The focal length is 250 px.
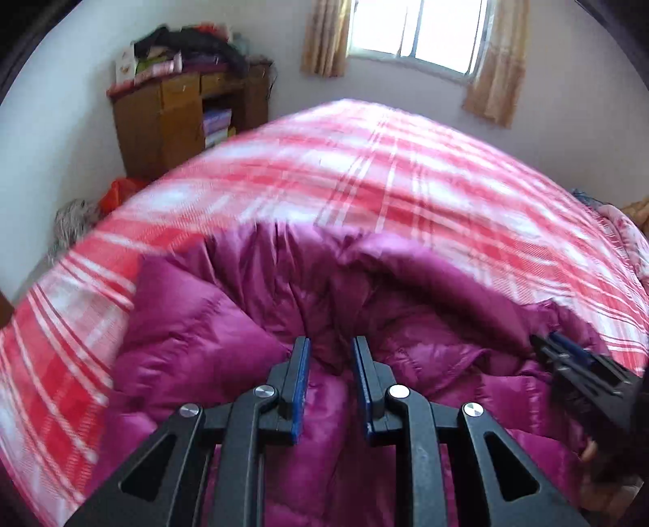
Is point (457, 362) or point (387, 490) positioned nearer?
point (387, 490)

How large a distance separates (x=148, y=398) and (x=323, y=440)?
8.3 centimetres

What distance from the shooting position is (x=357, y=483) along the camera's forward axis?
89mm

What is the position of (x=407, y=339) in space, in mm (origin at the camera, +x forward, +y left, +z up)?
(134, -45, -34)

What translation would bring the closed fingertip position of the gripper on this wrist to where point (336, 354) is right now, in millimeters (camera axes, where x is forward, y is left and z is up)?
(6, -5, -7)

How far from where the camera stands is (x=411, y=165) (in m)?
0.39

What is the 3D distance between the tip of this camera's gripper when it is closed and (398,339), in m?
0.04

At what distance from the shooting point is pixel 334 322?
14.2cm

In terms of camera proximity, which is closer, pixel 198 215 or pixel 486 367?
pixel 486 367

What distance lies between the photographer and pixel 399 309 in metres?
0.15

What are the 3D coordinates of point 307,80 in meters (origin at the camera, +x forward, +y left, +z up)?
(1.476, 0.148, 1.540)

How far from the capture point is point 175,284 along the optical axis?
0.11 m

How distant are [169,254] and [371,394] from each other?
0.431 feet

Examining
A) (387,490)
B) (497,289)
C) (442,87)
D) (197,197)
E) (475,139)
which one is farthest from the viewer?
(442,87)

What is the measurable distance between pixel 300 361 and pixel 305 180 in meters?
0.24

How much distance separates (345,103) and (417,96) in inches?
39.30

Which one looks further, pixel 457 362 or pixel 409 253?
pixel 409 253

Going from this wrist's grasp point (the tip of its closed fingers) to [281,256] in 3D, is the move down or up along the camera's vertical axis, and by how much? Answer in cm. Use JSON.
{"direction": "up", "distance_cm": 4.8}

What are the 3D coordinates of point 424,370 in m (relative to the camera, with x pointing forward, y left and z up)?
(0.119, -0.051, -0.048)

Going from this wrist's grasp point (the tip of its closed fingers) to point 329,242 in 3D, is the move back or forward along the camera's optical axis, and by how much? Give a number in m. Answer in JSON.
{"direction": "forward", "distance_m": 0.028}

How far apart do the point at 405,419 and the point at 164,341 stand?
0.10 meters

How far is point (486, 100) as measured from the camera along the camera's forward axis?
1093 millimetres

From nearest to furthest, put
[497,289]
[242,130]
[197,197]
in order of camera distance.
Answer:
[497,289], [197,197], [242,130]

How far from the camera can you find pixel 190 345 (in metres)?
0.10

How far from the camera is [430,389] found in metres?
0.12

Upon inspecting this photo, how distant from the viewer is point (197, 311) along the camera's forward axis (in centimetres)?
10.6

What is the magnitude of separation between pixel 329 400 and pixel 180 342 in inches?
3.00
